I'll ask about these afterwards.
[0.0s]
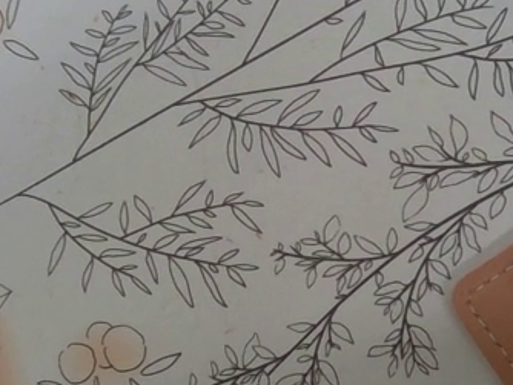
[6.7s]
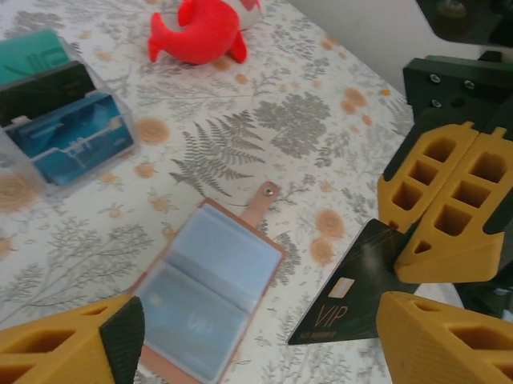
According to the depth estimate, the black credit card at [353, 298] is 12.1 centimeters from the camera.
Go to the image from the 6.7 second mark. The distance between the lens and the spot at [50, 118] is 27.1 centimeters.
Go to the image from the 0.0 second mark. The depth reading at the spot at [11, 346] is 12.6 centimeters.
